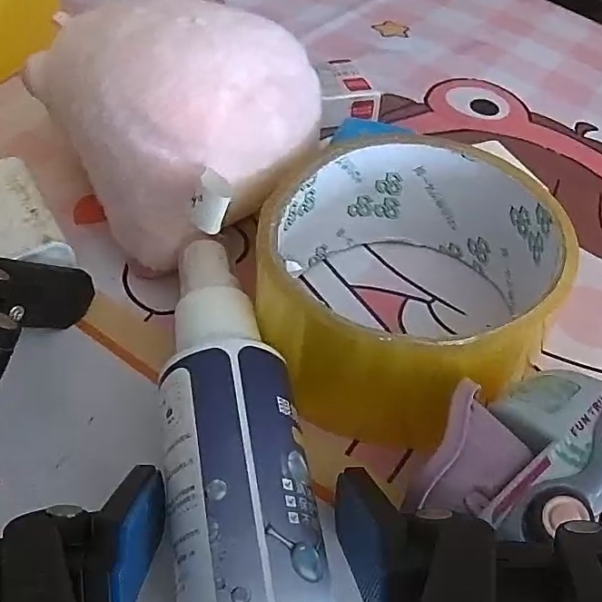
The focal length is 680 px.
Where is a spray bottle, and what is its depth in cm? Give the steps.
Location: (240, 474)
Edge pixels: (161, 464), (302, 449)
Apparent size = √((302 − 161)² + (464 − 449)²) = 142 px
Real size ≈ 3.1 cm
Depth = focal length × real size ÷ apparent size = 680 × 3.1 ÷ 142 = 14.8 cm
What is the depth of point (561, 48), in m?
0.327
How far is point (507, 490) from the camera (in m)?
0.126
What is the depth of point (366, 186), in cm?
20.2
